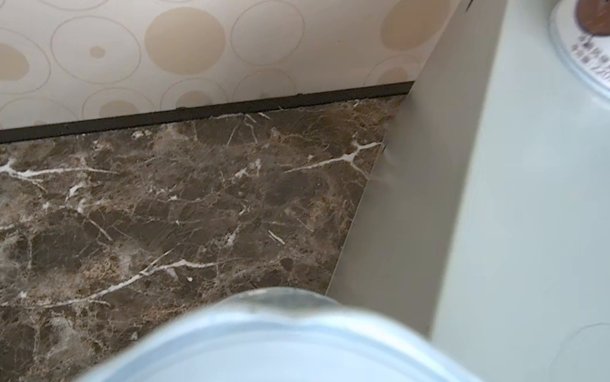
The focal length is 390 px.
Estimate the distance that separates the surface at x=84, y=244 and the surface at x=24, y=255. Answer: Approx. 6.8 centimeters.
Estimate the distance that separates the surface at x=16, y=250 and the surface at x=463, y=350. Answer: Approx. 51.1 centimeters.
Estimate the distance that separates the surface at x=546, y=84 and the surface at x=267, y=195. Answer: Approx. 38.2 centimeters.
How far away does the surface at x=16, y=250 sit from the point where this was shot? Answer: Approx. 44.9 centimeters.
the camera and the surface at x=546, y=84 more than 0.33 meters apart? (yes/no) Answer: No.
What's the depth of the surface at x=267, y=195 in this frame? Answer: Approx. 53.3 centimeters.
